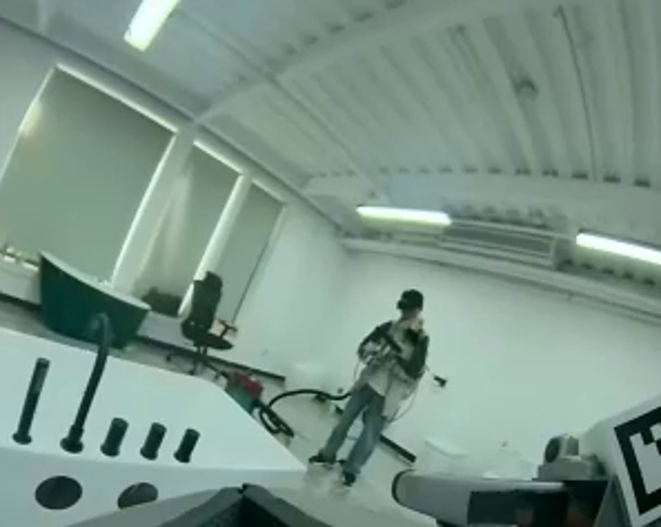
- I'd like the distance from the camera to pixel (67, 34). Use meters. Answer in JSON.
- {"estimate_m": 2.45}
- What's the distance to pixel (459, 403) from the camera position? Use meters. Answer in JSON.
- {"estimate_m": 3.98}
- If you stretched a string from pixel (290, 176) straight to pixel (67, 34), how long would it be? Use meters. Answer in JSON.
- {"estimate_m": 3.16}
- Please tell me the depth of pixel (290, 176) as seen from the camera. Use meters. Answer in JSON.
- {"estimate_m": 4.62}
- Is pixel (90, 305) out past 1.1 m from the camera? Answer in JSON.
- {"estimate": true}
